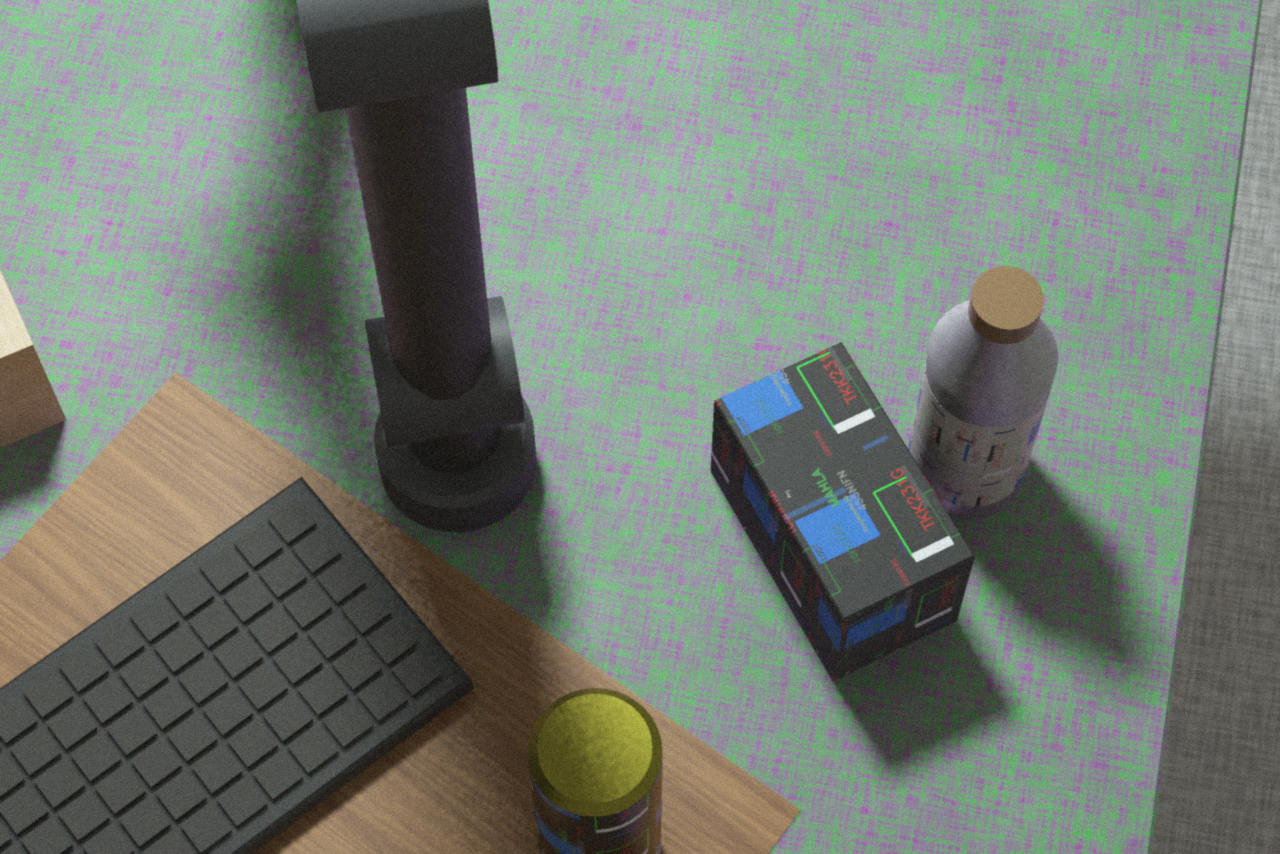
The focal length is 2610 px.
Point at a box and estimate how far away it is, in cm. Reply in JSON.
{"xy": [839, 511], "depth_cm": 113.1}
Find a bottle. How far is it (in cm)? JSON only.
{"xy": [984, 394], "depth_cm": 110.6}
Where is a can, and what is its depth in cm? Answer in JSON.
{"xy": [596, 775], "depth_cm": 101.5}
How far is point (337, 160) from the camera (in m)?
1.299
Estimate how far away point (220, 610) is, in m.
1.173
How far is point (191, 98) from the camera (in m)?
1.316
